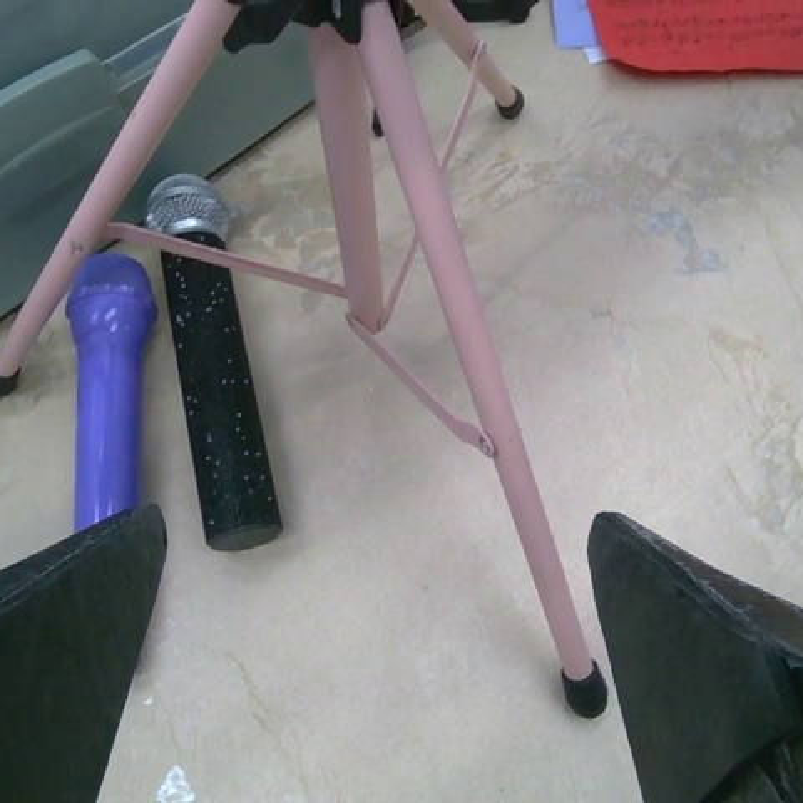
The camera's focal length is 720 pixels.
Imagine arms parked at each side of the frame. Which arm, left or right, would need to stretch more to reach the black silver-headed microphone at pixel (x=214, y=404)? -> right
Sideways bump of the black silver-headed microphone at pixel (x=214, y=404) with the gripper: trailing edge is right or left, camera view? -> right
